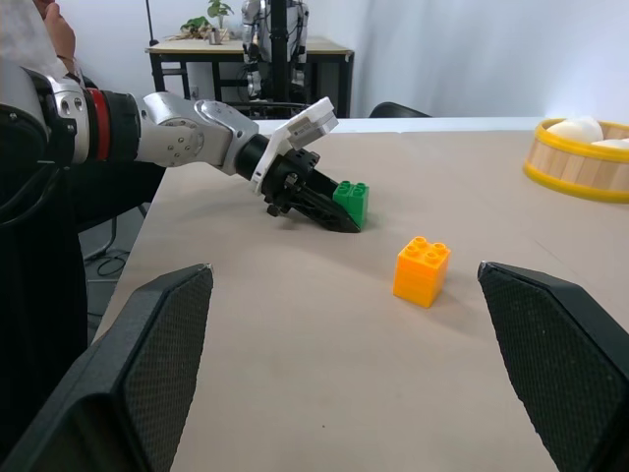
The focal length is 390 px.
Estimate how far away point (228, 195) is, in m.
0.452
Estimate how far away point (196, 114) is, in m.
0.360
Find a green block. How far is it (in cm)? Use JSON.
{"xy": [352, 197], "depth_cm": 37.6}
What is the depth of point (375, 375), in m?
0.235
